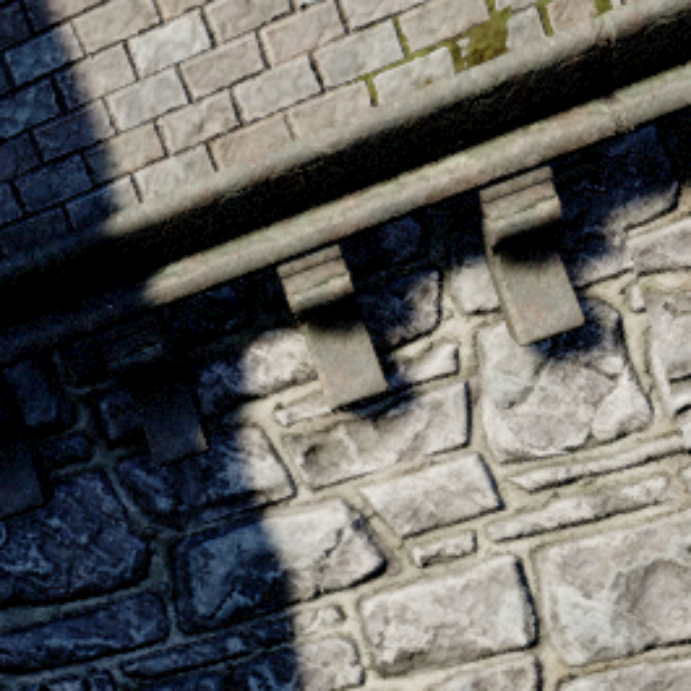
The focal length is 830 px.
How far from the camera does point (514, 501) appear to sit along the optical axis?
192 inches

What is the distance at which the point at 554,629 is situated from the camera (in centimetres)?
504

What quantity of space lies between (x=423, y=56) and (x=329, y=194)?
0.72 metres

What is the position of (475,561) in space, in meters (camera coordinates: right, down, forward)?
(0.67, 1.23, 4.93)

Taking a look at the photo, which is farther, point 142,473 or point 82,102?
point 142,473

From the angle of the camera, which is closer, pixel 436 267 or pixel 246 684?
pixel 436 267

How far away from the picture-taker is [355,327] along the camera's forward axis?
4.49 meters

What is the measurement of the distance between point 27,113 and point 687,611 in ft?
14.4

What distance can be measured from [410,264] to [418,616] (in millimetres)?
2027

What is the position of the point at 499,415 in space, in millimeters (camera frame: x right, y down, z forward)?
(763, 391, 4776)

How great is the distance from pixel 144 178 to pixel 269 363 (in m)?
1.27

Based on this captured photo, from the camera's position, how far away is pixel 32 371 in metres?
4.52

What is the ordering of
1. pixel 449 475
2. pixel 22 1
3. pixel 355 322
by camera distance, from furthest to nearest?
pixel 449 475, pixel 355 322, pixel 22 1

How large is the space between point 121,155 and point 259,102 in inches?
27.0

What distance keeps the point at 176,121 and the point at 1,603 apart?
3091 millimetres

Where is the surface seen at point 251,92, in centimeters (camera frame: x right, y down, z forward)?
(-46, -115, 387)

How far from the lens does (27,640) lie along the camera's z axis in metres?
4.83

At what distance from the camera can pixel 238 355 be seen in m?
4.60

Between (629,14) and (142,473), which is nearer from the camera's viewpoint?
(629,14)

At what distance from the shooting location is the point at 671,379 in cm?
481

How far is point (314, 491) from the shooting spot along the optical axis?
15.7 feet

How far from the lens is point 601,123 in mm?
4093

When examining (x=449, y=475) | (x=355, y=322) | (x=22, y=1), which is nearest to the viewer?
(x=22, y=1)
